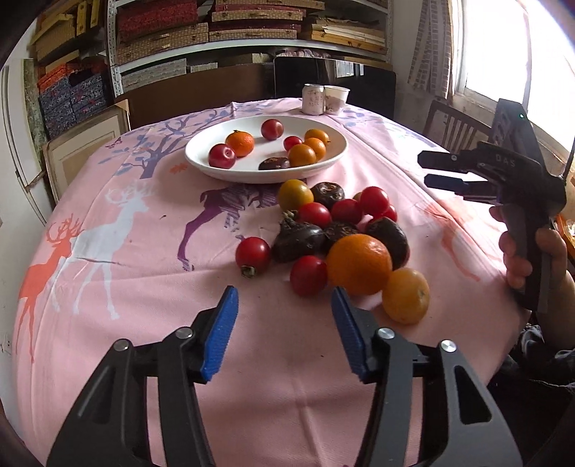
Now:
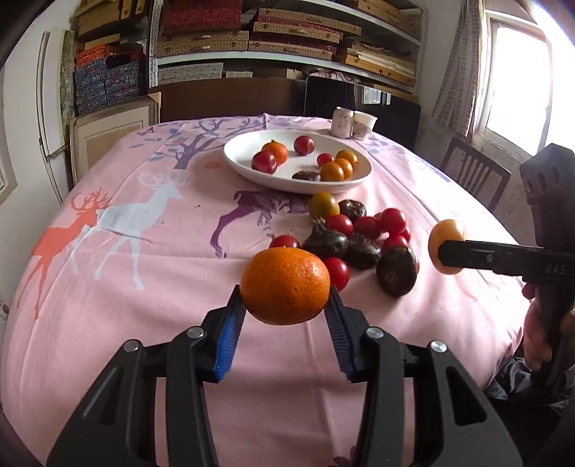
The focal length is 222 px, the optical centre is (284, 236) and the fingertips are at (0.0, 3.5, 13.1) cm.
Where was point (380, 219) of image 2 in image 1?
[359, 201]
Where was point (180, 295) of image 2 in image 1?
[153, 319]
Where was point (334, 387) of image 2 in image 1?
[318, 405]
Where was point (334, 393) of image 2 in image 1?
[320, 412]
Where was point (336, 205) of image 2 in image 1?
[308, 192]
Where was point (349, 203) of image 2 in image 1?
[324, 187]
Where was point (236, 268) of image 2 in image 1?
[205, 280]
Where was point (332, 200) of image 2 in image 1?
[303, 188]
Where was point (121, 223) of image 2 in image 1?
[93, 249]
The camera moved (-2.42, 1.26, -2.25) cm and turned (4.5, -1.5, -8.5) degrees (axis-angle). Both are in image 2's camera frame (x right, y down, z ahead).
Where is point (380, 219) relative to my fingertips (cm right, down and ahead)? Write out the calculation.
In image 1: (359, 201)
Lens distortion: too large to triangulate
Estimated depth ~ 24.8 cm
Right of the camera ~ 11.5 cm
Down from the camera ~ -2.0 cm
From the fingertips = (right, down, depth) - fingertips = (11.5, -2.0, 24.8) - (0.0, 3.5, 13.1) = (11.5, -5.5, 11.7) cm
If I closed now, would that point be between the fingertips? no
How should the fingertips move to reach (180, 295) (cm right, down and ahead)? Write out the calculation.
In image 1: (153, 319)
Lens distortion: too large to triangulate
Estimated depth ~ 16.6 cm
Right of the camera ~ -8.6 cm
Down from the camera ~ 4.9 cm
From the fingertips = (right, down, depth) - fingertips = (-8.6, 4.9, 16.6) - (0.0, 3.5, 13.1) = (-8.6, 1.4, 3.5) cm
If I closed now, would that point be between the fingertips? no
